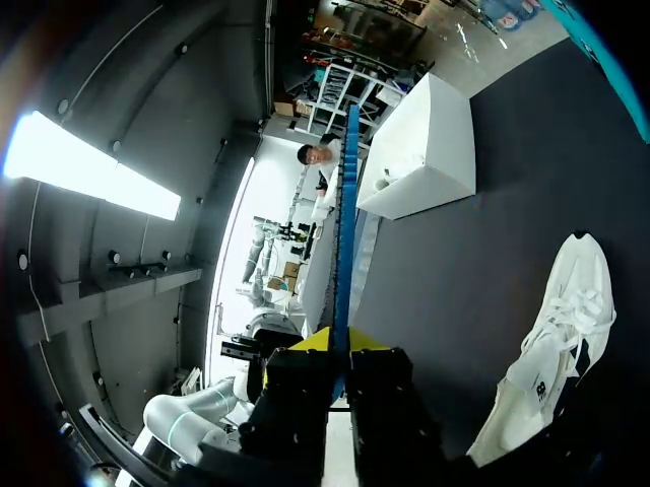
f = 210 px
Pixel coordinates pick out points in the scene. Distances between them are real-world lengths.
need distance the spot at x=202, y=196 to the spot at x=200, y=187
About 0.28m
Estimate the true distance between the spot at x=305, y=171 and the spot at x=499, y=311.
About 4.12m
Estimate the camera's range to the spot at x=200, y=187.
About 3.80m
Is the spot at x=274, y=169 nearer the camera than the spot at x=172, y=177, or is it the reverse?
The spot at x=172, y=177
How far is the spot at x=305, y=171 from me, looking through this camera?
About 3.93m
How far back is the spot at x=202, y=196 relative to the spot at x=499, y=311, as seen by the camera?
About 3.77m
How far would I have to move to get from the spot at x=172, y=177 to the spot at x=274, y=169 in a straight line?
About 2.39m
